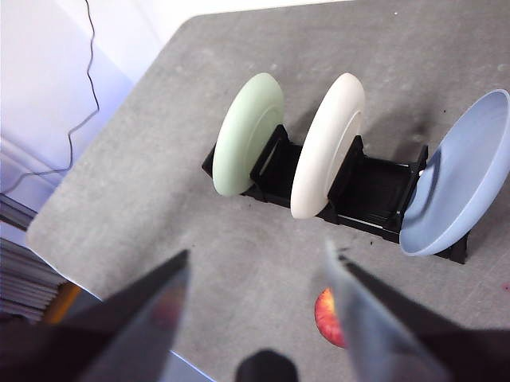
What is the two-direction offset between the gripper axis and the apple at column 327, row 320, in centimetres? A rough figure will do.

Go 8 centimetres right and 21 centimetres down.

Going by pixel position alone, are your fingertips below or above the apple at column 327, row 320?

In the picture, the fingertips are above the apple at column 327, row 320.

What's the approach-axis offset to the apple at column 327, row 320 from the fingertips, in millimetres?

I'd say 212 millimetres.

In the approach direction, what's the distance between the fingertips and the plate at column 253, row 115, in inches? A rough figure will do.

14 inches forward.

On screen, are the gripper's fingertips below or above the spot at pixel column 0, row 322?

In the image, the gripper's fingertips are above the spot at pixel column 0, row 322.

